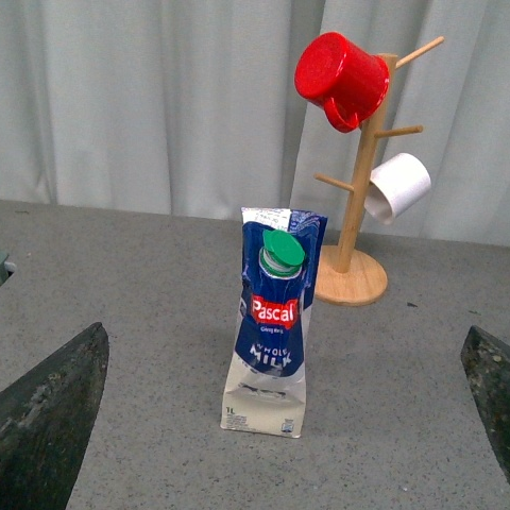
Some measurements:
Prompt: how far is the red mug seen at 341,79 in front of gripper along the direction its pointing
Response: approximately 0.351 m

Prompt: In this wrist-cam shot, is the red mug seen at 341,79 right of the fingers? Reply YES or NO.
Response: YES

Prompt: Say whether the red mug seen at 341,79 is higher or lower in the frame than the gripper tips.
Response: higher

